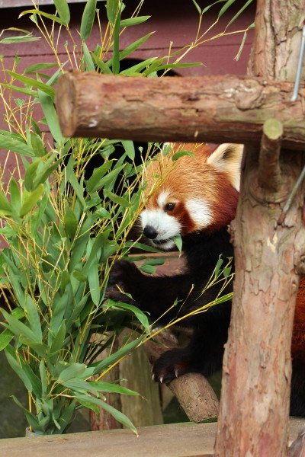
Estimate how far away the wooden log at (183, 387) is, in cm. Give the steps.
Opposite edges: (153, 329), (214, 420)
Actual span ≈ 15.8 cm
Span in pixels = √((214 - 153)² + (420 - 329)²) = 110 px
Focal length ≈ 1820 px
Depth = focal length · actual span / span in pixels = 1820 · 15.8 / 110 = 261.4 cm
